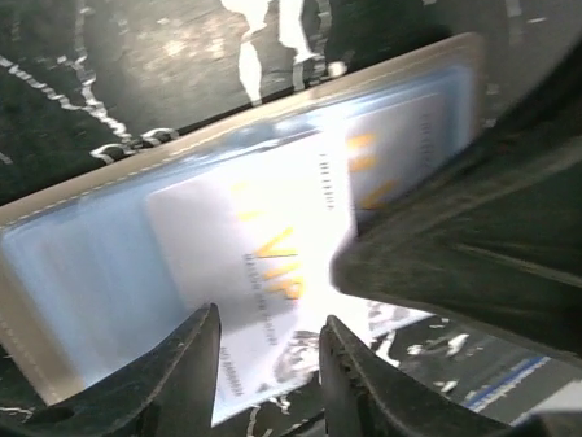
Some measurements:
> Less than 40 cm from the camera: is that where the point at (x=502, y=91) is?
yes
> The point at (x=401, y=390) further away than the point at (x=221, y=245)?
no
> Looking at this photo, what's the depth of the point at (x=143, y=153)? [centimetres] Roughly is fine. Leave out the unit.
13
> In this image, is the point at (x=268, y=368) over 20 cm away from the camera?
no
